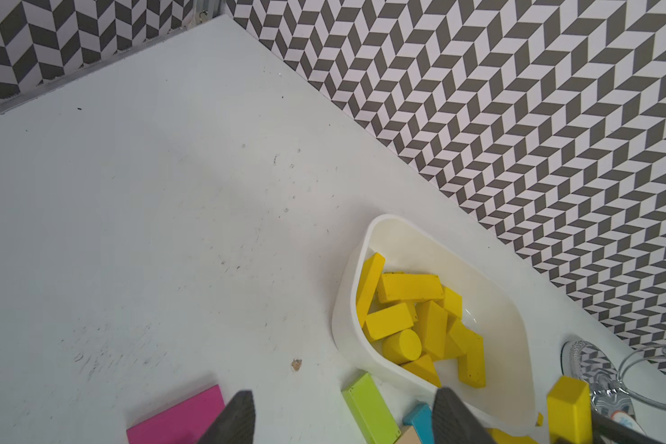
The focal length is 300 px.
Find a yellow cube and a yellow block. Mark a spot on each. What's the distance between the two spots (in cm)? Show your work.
Yellow cube: at (470, 363), depth ≈ 37.6 cm
Yellow block: at (569, 413), depth ≈ 17.8 cm
Offset in the image plane ≈ 6.7 cm
Depth offset = 37.6 - 17.8 = 19.8 cm
Straight-line distance = sqrt(offset in the image plane^2 + depth offset^2) = sqrt(6.7^2 + 19.8^2) = 20.9 cm
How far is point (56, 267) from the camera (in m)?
0.23
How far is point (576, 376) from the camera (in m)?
0.48
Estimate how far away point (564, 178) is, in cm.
48.8
